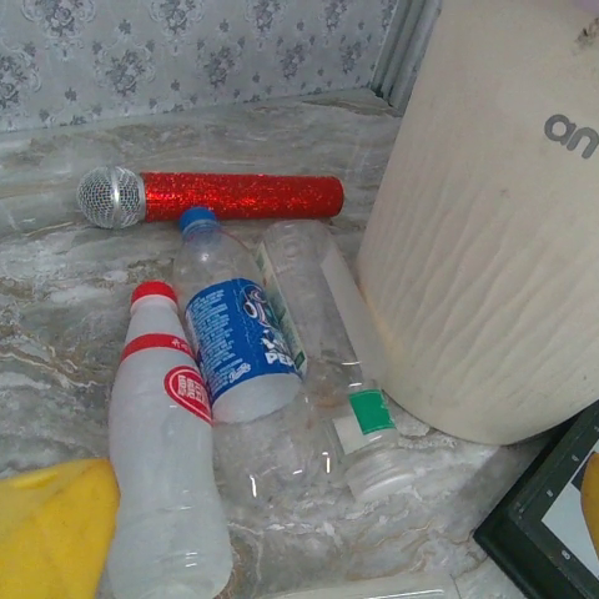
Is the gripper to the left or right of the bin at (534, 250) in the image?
Left.
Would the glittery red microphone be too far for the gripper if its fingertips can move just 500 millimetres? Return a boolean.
False
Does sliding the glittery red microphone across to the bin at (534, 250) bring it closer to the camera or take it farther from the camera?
Closer.
